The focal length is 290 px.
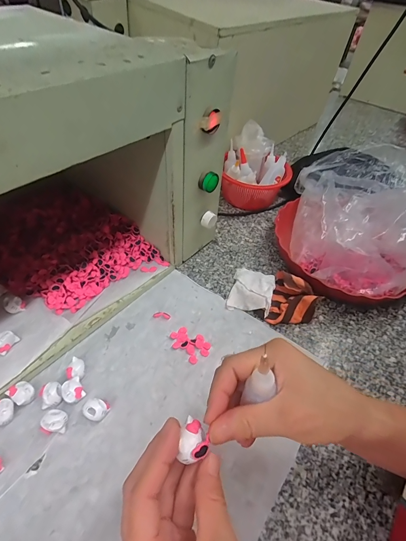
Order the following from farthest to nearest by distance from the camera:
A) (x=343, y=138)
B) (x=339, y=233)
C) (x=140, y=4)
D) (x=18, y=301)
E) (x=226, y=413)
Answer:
1. (x=343, y=138)
2. (x=140, y=4)
3. (x=339, y=233)
4. (x=18, y=301)
5. (x=226, y=413)

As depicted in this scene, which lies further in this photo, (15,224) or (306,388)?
(15,224)

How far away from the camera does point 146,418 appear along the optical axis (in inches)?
12.84

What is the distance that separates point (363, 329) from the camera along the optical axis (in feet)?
1.414

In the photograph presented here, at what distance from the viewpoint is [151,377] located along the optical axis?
0.360 m

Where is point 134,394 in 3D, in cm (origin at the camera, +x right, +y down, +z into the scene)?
(-8.1, 14.6, 34.4)

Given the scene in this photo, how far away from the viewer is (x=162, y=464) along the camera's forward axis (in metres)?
0.180

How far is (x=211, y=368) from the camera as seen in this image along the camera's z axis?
37.2 cm

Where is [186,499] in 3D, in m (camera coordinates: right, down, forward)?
(-0.011, 0.152, 0.194)

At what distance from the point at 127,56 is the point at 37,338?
0.324 meters

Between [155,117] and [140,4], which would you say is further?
[140,4]

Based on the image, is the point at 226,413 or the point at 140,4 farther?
the point at 140,4

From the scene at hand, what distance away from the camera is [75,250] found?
0.453 metres

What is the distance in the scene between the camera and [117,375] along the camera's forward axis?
0.357 metres

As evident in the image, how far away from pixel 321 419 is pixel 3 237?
1.632 ft

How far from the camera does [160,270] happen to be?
461mm

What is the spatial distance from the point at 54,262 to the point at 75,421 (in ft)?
0.712

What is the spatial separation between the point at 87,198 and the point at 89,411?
34.7cm

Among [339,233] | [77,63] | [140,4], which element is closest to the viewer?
[77,63]

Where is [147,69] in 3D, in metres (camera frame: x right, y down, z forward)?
(-0.048, -0.175, 0.254)

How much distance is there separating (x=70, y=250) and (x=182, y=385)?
10.54 inches

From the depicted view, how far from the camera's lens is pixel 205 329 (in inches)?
16.32

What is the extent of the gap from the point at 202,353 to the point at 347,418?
214mm
